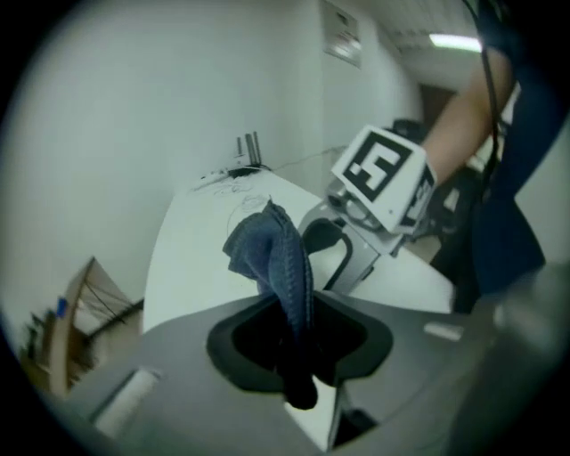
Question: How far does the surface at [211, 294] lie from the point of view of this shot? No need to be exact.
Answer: The surface at [211, 294] sits about 0.23 m away.

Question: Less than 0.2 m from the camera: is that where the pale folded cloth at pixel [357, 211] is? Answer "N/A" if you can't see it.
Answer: N/A

